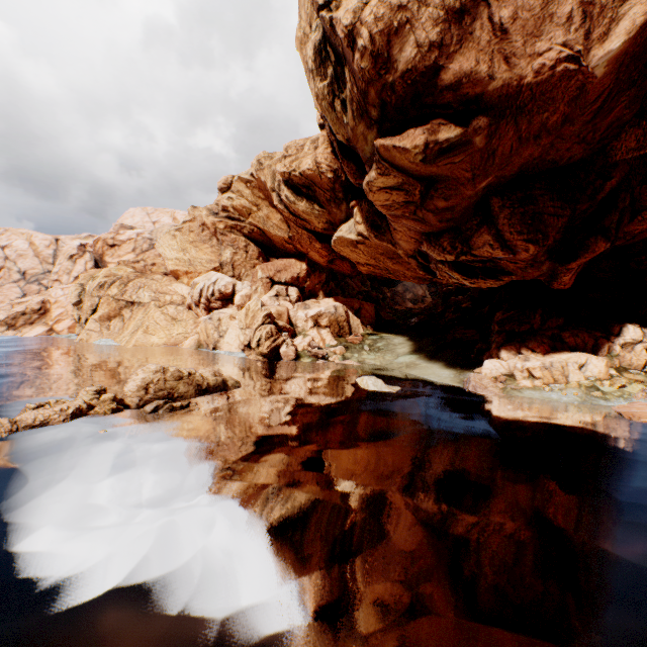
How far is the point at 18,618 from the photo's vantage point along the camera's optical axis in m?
7.14

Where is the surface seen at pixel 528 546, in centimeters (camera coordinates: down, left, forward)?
(683, -627, 991)

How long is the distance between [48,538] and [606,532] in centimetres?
1754

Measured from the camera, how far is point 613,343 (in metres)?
31.7

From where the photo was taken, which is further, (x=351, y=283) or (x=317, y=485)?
(x=351, y=283)

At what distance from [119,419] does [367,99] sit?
26.5 m

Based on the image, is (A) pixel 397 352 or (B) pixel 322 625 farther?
(A) pixel 397 352

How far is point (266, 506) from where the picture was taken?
11.5 m

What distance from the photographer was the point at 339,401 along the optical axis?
82.1ft

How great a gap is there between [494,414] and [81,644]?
23.6m

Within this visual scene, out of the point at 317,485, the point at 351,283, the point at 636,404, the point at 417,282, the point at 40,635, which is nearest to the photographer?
the point at 40,635

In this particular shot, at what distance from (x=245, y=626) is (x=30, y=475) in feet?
38.5

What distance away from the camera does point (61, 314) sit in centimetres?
6981

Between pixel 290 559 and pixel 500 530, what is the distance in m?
6.91

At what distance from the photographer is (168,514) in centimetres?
1088

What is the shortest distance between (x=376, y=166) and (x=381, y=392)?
18.6m

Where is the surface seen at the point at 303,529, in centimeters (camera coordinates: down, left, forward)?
(662, 63, 1041)

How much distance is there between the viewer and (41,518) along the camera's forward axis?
34.4 feet

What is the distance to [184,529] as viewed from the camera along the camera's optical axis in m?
10.2

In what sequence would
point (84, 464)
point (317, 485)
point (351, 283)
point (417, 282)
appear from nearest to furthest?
point (317, 485) → point (84, 464) → point (417, 282) → point (351, 283)

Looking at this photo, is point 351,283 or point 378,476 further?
point 351,283

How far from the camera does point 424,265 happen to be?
37.9 m

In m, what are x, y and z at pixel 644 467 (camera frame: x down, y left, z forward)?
(6.91, -15.39, 15.51)
